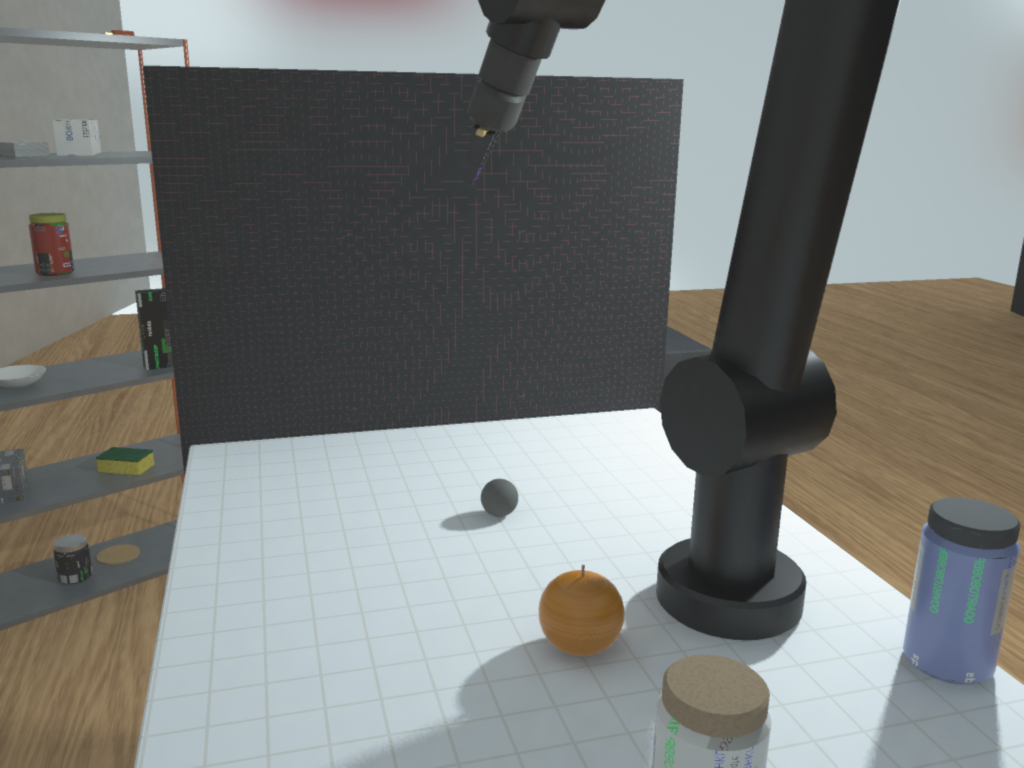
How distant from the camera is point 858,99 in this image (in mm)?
591

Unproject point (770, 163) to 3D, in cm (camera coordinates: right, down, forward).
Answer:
(18.0, -15.4, 62.2)

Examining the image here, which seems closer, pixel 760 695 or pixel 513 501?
pixel 760 695

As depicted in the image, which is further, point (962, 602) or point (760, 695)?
point (962, 602)

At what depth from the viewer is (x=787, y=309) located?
649 millimetres

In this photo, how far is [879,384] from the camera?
3.727 meters

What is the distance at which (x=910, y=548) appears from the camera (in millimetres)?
2321

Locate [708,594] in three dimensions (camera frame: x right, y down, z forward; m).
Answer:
(0.159, 0.170, 0.721)

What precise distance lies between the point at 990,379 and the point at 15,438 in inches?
150.18

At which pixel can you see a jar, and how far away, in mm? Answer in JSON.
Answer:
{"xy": [711, 715], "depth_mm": 484}

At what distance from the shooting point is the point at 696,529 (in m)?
0.746

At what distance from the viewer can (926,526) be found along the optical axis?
674 millimetres

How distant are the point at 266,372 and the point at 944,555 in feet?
2.591

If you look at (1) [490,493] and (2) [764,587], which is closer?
(2) [764,587]

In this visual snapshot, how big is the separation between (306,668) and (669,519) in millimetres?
417

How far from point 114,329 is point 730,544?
4324mm

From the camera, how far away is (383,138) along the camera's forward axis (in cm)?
107.1

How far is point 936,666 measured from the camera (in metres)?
0.666
